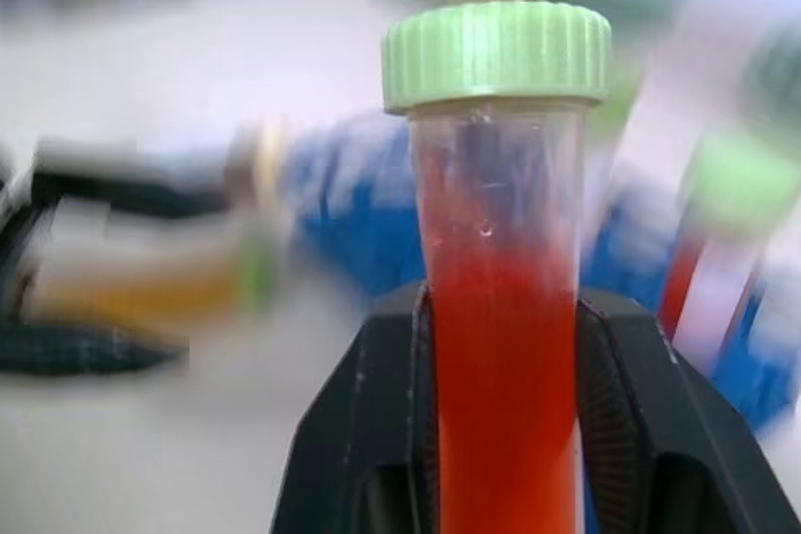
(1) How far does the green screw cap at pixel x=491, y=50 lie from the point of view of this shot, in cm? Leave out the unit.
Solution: 8.1
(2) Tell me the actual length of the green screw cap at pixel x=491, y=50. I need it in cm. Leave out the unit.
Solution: 3.1
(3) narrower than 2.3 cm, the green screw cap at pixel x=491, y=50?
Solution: Yes.
